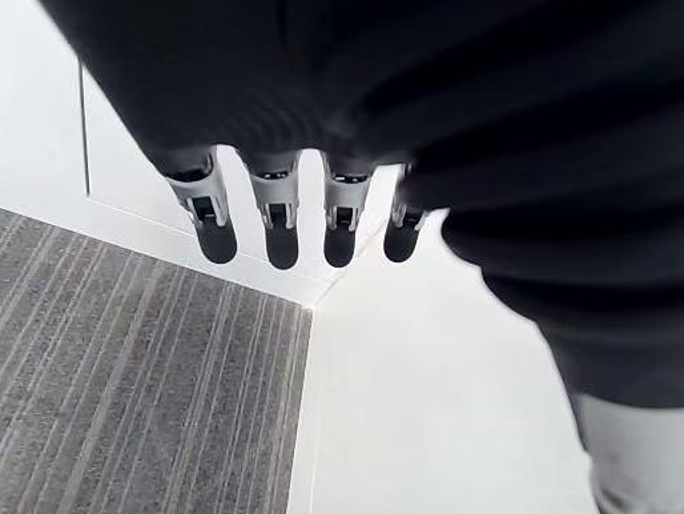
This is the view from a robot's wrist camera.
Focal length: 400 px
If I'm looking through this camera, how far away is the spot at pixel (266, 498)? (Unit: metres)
0.548 m
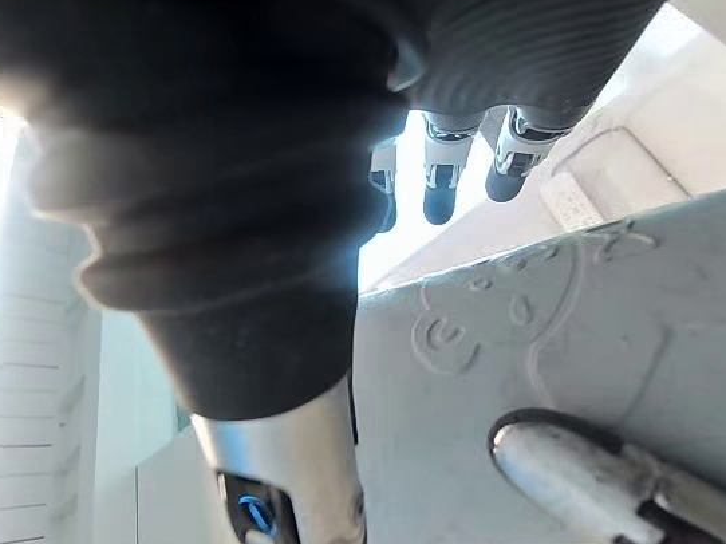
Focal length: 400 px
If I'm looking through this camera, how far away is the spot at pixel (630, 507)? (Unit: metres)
0.069 m
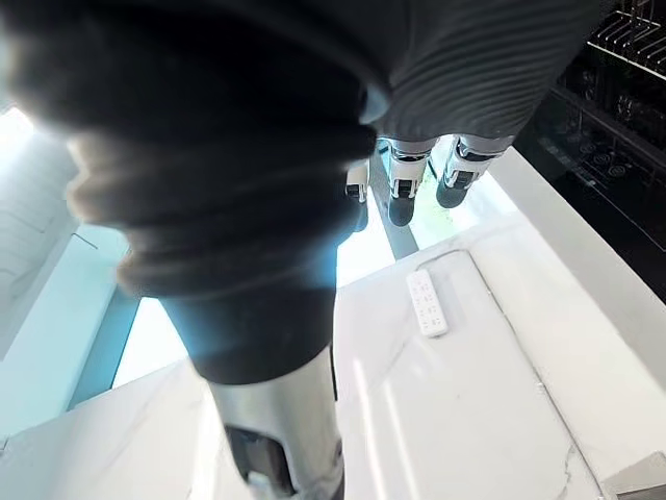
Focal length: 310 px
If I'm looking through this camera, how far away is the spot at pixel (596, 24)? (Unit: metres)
0.069 m
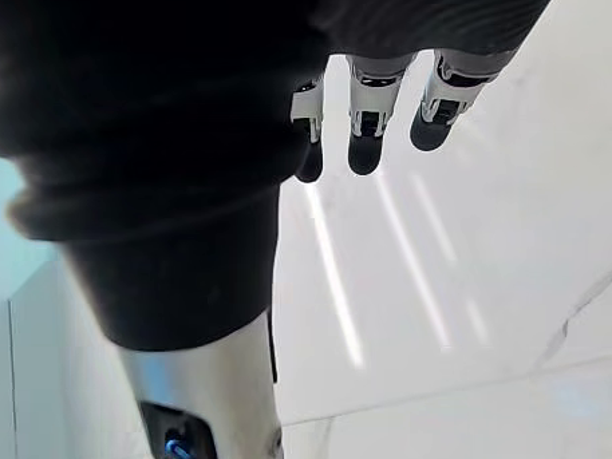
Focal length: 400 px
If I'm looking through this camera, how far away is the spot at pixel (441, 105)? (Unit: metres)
0.143 m
